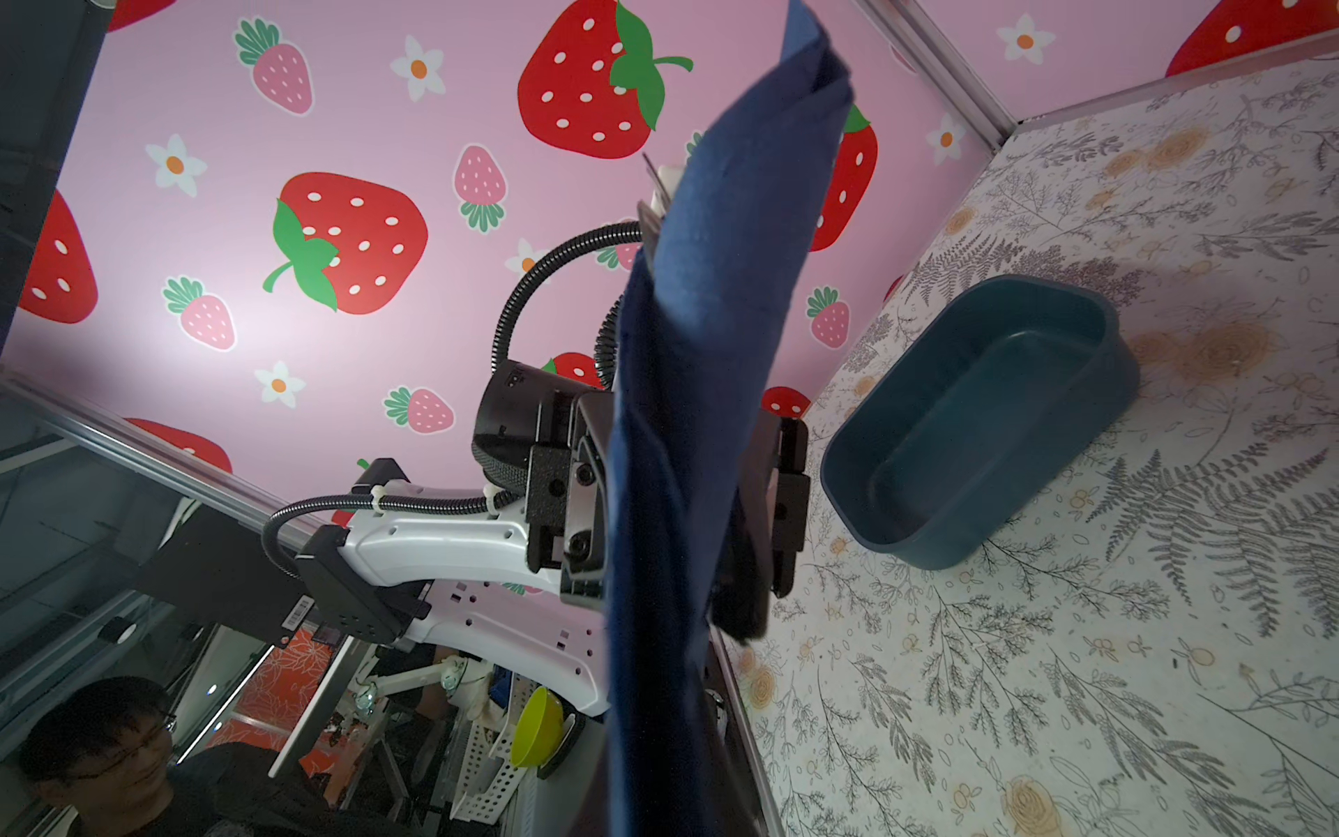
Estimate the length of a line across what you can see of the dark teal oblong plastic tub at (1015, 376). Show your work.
Actual span ≈ 16.6 cm
Edge pixels: (911, 345), (1043, 485)
Apparent span = √((1043 − 911)² + (485 − 345)²) = 192 px
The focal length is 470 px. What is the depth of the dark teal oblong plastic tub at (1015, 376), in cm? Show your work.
Distance from the camera = focal length × actual span / apparent span = 470 × 16.6 / 192 = 40.6 cm
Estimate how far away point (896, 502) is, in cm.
46.9
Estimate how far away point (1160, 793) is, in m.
0.240
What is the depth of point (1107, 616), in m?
0.292
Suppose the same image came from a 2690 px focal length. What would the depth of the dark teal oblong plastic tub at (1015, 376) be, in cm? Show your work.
Distance from the camera = focal length × actual span / apparent span = 2690 × 16.6 / 192 = 232.6 cm
